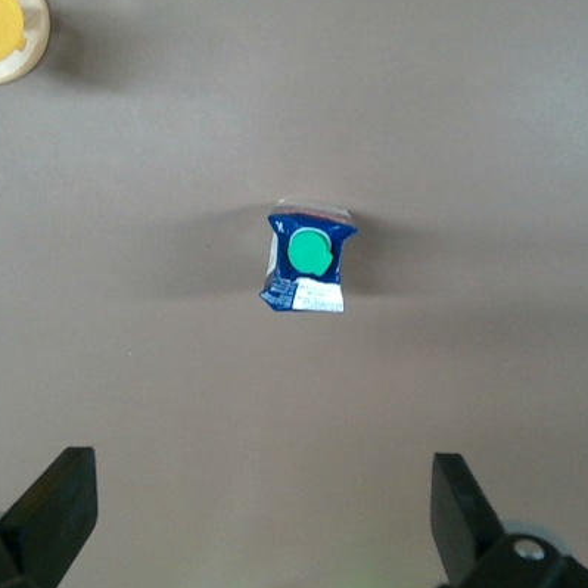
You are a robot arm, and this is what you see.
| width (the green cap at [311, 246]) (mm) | 32 |
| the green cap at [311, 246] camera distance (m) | 0.427 |
